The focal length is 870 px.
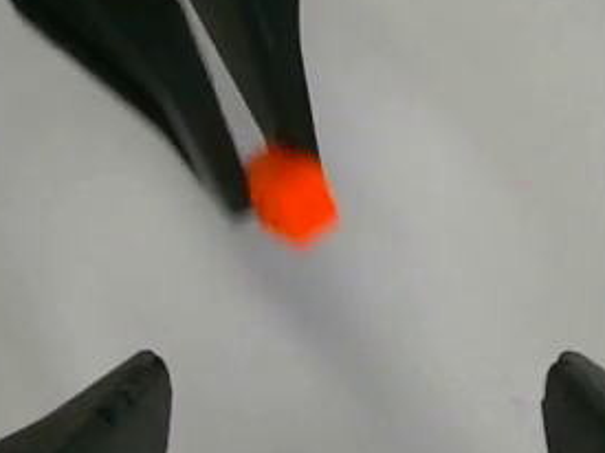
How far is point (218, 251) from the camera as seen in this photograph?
0.456 m

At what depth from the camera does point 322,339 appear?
419 millimetres

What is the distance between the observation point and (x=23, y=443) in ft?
0.345

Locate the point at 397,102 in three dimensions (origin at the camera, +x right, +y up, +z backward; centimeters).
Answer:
(5.1, 6.6, -46.3)

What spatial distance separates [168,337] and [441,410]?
14.4 centimetres

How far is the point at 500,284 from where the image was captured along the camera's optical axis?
405mm

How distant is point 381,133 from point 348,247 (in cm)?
6.7

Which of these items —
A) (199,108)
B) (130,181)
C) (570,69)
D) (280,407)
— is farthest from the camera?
(130,181)

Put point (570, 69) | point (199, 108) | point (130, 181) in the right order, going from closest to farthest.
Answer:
point (199, 108), point (570, 69), point (130, 181)

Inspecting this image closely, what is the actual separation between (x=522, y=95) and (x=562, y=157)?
42 millimetres

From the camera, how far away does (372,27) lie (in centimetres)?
48.8

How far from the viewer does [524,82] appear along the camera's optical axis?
0.446 meters

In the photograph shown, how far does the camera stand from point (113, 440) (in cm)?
11.7

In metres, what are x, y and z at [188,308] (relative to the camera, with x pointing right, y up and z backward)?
(-0.058, -0.042, -0.447)

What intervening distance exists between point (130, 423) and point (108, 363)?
13.06 inches

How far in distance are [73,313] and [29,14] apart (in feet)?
0.912

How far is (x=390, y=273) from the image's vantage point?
423 millimetres

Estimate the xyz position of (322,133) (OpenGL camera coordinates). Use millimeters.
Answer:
(11, 50, -469)

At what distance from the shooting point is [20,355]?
463 millimetres

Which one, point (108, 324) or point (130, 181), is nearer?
point (108, 324)

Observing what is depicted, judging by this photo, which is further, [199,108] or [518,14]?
[518,14]

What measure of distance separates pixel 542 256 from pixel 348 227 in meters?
0.098
